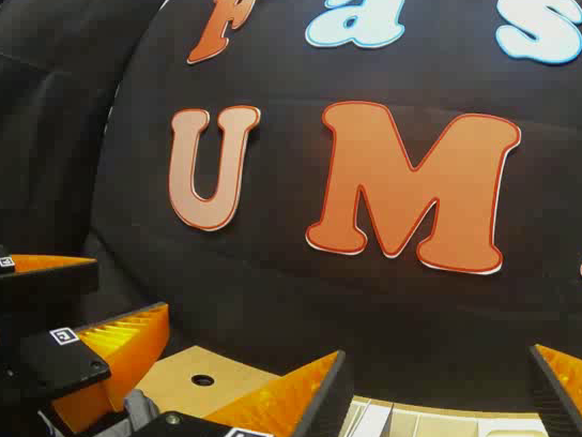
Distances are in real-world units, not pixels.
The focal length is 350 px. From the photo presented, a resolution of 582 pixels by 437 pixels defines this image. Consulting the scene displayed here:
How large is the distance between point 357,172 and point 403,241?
154 mm

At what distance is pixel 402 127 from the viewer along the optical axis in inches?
21.00

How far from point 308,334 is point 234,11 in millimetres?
884

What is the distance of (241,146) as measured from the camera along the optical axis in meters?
0.698

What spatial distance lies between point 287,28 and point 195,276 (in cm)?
66.3

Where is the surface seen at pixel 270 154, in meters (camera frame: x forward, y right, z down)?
(0.663, -0.045, -0.137)

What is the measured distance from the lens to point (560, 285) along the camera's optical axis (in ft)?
1.396

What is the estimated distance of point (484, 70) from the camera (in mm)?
460

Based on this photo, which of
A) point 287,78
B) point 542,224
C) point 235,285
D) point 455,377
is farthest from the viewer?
point 235,285

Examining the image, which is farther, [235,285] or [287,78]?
[235,285]

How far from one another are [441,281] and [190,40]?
0.907m

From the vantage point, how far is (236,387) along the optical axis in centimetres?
68.5

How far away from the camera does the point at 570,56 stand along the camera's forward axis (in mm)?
378

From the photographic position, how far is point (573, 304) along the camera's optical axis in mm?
415

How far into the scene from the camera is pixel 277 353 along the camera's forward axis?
0.734m

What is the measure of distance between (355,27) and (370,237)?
466mm

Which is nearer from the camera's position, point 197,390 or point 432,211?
point 432,211

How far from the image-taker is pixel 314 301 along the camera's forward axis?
65.6 cm

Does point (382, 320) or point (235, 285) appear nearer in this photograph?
point (382, 320)

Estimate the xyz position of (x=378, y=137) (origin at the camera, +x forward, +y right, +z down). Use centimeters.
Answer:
(55.1, 14.2, -15.6)

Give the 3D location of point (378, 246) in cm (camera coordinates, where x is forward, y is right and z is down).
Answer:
(57.3, 14.9, 5.6)

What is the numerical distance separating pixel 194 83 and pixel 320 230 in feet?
1.747

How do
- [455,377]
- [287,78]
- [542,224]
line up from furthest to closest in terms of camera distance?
[287,78], [455,377], [542,224]
